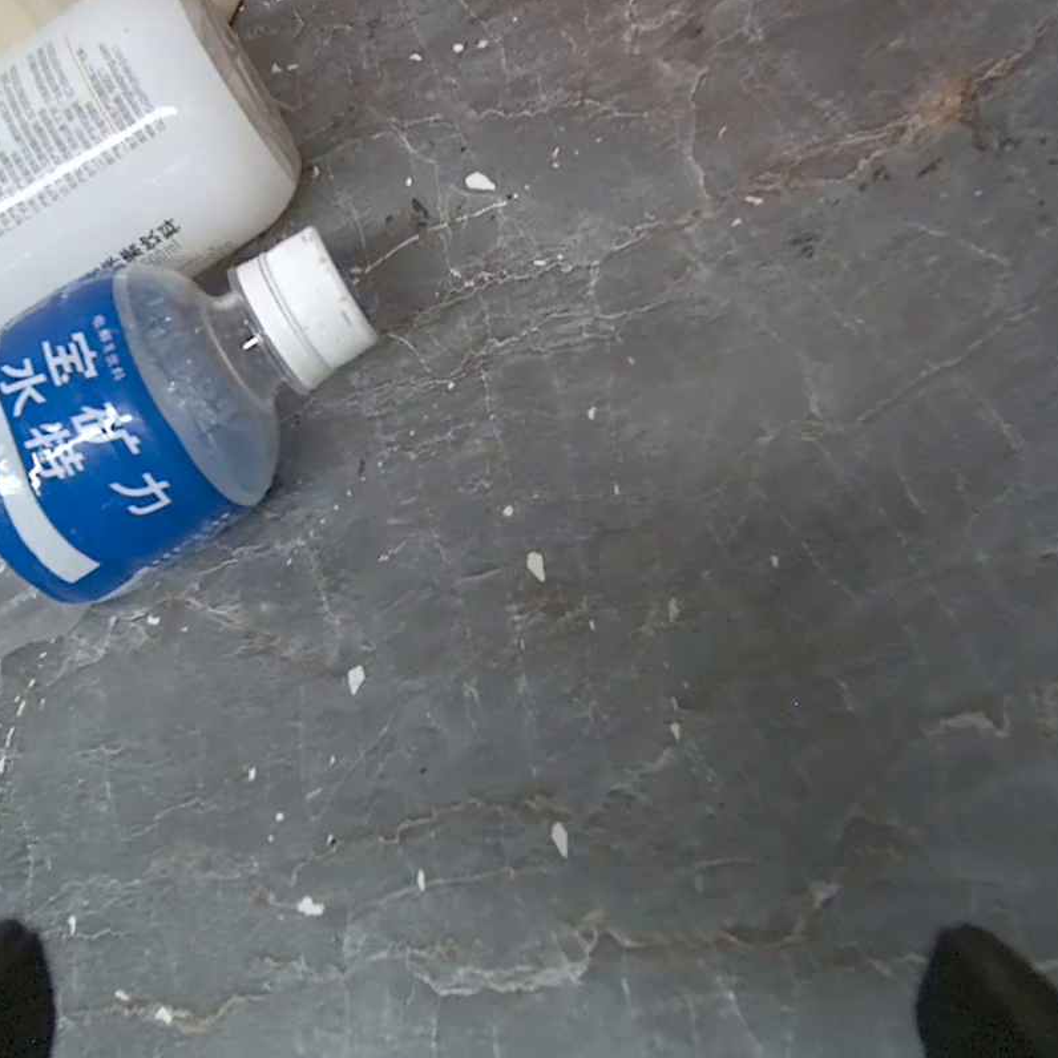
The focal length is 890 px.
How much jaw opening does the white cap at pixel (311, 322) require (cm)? 2.1 cm.
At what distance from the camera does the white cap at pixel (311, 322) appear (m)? 0.202 m.
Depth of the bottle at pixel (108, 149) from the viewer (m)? 0.210 m.
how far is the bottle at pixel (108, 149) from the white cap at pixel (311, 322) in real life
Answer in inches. 2.5 in.
